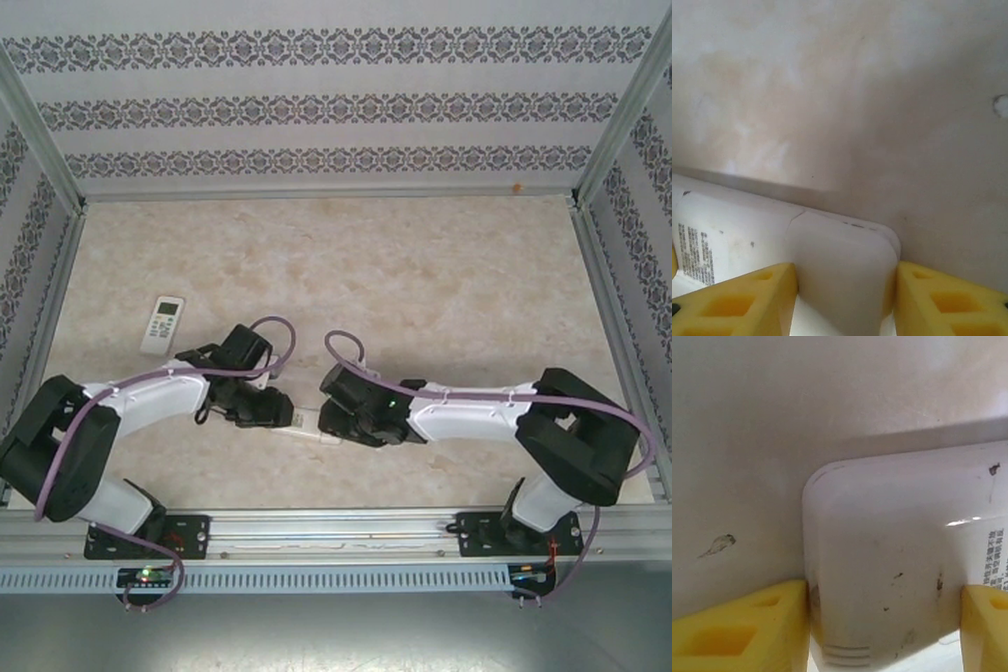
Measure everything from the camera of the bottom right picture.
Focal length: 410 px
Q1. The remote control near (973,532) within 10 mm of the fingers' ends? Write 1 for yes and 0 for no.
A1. 0

